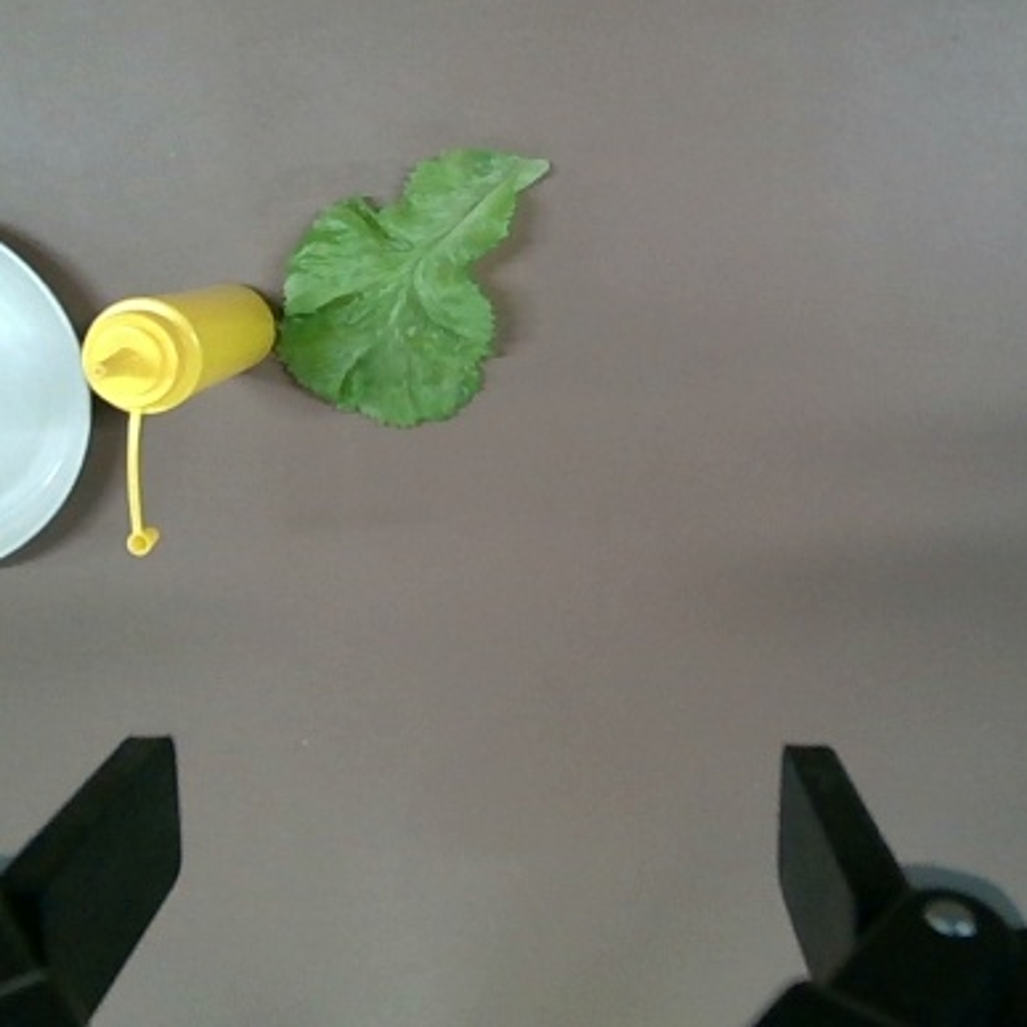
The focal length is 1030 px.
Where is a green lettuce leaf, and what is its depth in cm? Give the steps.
Pixel: (386, 335)
Endpoints: (358, 412), (437, 158)
Apparent size = √((437 − 358)² + (412 − 158)²) = 266 px
Actual size ≈ 14.0 cm
Depth = focal length × actual size / apparent size = 1030 × 14.0 / 266 = 54.2 cm
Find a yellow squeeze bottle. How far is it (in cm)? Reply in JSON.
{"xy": [157, 351], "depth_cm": 40.3}
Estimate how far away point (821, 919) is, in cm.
12.5
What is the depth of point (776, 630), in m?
0.584
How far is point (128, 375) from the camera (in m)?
0.401
